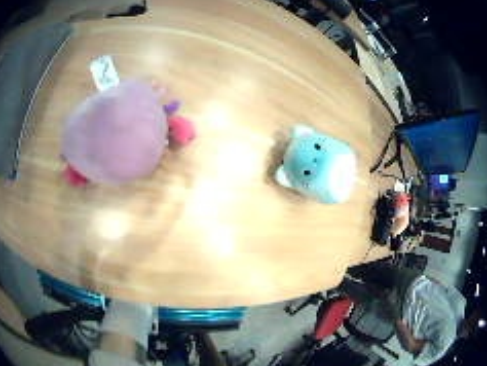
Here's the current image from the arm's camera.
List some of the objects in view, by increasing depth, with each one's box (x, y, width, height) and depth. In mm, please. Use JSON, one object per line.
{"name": "pink plush toy", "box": [62, 80, 133, 107], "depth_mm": 118}
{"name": "light blue plush toy", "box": [275, 125, 83, 79], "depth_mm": 186}

